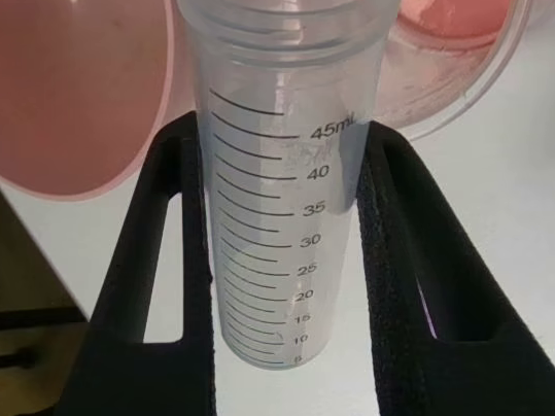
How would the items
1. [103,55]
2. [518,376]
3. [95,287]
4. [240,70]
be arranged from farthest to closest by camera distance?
[95,287] > [103,55] > [240,70] > [518,376]

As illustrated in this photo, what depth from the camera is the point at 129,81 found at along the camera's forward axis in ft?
1.00

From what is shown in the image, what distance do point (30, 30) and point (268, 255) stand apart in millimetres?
230

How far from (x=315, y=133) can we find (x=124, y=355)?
0.05m

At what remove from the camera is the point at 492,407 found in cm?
7.4

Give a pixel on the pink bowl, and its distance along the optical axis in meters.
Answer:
[27,2], 0.299 meters

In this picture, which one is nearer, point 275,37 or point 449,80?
point 275,37

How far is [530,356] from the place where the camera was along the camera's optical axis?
0.260 ft

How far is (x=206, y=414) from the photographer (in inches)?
2.88

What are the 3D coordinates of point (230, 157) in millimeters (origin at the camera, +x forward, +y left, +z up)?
(114, 8, 9)

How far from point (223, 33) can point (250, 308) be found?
0.06 m

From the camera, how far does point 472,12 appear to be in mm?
237

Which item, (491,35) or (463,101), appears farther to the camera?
(491,35)

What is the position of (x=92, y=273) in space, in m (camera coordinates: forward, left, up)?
(0.402, 0.114, -0.040)

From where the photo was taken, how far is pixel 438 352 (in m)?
0.08

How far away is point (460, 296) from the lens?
0.09m

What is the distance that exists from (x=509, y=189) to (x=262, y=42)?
0.19 meters

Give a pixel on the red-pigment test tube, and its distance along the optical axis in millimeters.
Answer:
(284, 54), 96 millimeters

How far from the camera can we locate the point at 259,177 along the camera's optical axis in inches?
4.49
